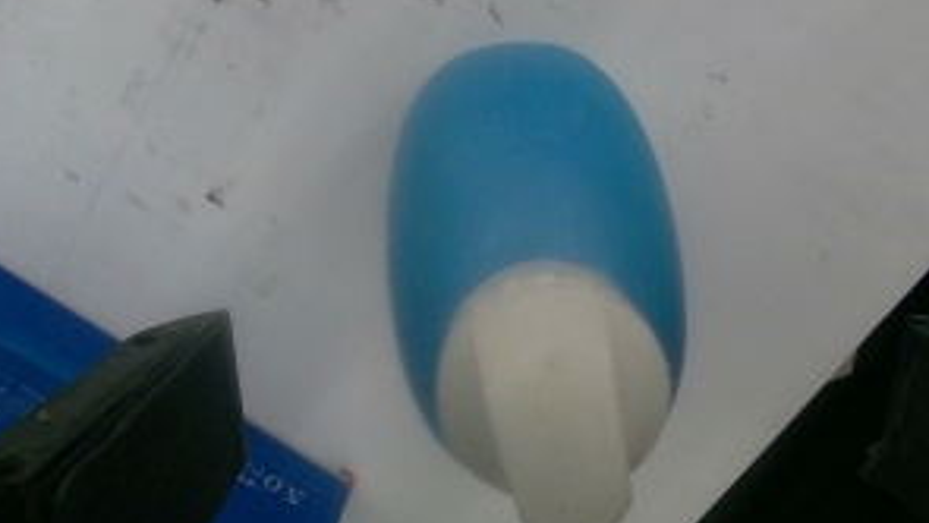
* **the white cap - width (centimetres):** 3.2
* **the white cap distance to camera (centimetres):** 8.6
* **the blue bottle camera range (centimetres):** 10.3
